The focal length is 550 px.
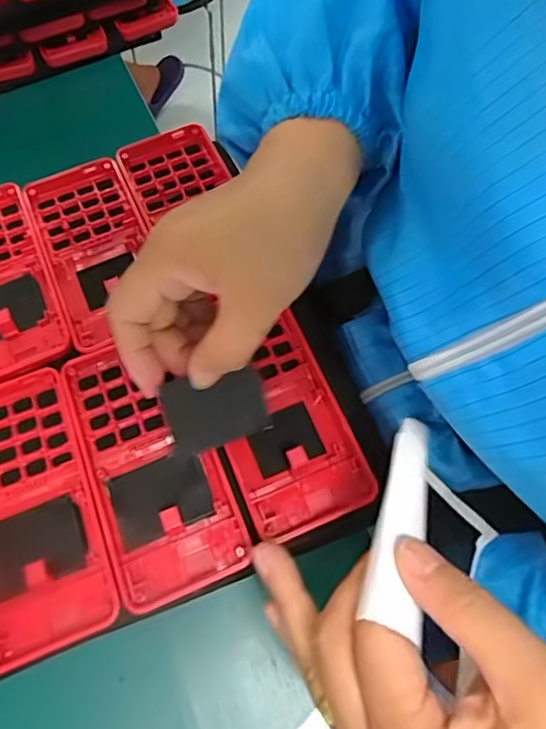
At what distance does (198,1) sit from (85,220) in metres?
0.807

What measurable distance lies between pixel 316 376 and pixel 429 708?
0.142 m

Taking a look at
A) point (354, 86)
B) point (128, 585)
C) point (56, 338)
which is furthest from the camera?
point (56, 338)

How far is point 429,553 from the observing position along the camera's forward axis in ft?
0.730

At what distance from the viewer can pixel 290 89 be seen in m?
0.225

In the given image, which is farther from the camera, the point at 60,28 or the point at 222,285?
the point at 60,28

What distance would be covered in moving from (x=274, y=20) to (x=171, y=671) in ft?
1.181

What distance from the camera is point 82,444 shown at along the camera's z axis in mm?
285

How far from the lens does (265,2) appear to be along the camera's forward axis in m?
0.226

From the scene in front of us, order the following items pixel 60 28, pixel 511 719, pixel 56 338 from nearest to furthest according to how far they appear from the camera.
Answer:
pixel 511 719 < pixel 56 338 < pixel 60 28

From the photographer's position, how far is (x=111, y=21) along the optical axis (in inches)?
17.95

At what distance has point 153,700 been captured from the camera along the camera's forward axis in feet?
1.153

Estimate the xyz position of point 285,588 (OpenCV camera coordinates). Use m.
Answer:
(0.003, 0.088, 0.248)

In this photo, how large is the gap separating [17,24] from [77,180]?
0.201 meters

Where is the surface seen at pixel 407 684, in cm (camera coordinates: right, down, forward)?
(4.1, 9.8, 20.3)

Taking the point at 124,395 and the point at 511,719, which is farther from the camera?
the point at 124,395

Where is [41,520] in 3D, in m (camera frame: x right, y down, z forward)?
(-0.114, 0.073, 0.275)

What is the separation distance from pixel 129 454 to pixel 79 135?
431mm

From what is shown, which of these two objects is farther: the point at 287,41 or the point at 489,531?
the point at 489,531

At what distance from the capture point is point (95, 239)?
0.319 metres

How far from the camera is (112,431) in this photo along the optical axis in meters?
0.289

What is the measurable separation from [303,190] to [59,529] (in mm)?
197

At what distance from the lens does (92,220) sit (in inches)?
12.80
